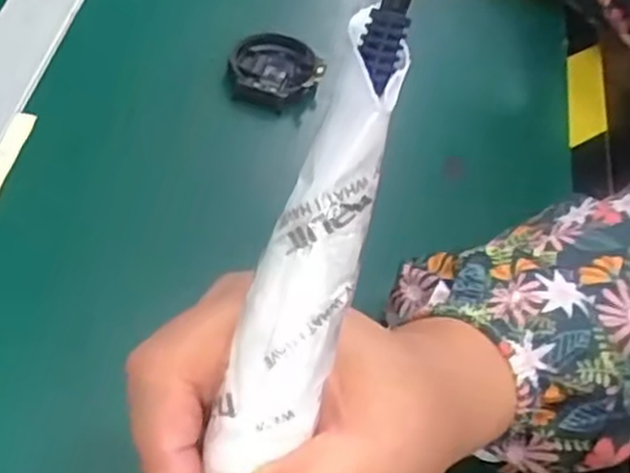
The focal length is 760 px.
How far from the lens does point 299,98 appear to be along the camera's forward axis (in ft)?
1.356

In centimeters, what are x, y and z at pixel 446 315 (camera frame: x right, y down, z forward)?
(4.3, 2.8, 26.7)

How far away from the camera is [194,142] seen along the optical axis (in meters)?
0.444

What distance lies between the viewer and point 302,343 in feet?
0.548

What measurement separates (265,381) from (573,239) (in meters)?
0.174

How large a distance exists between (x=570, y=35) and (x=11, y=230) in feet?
1.187

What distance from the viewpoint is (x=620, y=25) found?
0.483 metres

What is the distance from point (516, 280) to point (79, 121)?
26.1 centimetres

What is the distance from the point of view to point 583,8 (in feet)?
1.635

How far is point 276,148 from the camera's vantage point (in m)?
0.453

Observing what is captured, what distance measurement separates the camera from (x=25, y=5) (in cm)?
44.2

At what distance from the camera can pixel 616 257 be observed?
0.951 ft

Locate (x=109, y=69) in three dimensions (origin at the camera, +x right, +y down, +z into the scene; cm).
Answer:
(-12.4, -9.8, 44.0)

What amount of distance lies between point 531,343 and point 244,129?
0.248m

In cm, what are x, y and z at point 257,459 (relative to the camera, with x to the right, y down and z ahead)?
(-1.4, 5.2, 17.2)

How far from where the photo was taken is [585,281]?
28.2 cm
